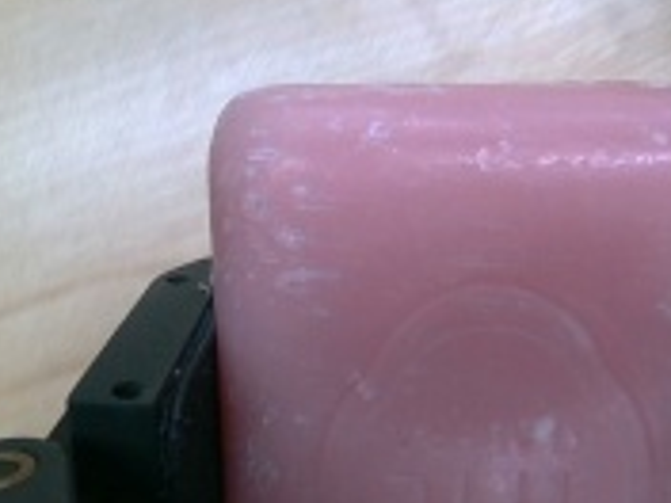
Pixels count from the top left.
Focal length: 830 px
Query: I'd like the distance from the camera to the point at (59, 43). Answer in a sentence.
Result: The camera sees the point at (59, 43) at a depth of 150 mm.
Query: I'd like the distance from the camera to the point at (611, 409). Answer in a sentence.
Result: The camera sees the point at (611, 409) at a depth of 72 mm.
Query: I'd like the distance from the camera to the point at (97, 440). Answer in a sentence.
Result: The camera sees the point at (97, 440) at a depth of 71 mm.
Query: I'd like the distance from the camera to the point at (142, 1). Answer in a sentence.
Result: The camera sees the point at (142, 1) at a depth of 148 mm.
